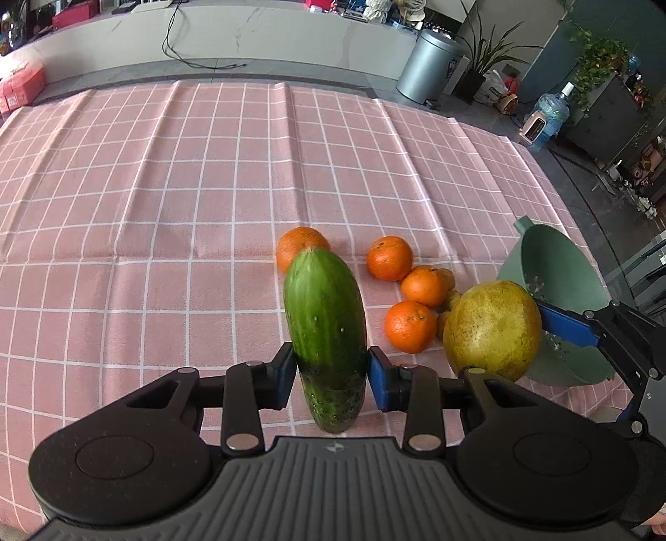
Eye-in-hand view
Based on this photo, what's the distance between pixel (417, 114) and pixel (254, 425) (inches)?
approximately 22.8 in
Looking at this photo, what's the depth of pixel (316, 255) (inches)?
approximately 4.7 in
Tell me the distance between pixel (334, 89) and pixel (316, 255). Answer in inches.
approximately 56.4 in
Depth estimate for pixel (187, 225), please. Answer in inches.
approximately 10.7 in
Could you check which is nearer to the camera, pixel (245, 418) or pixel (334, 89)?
pixel (245, 418)
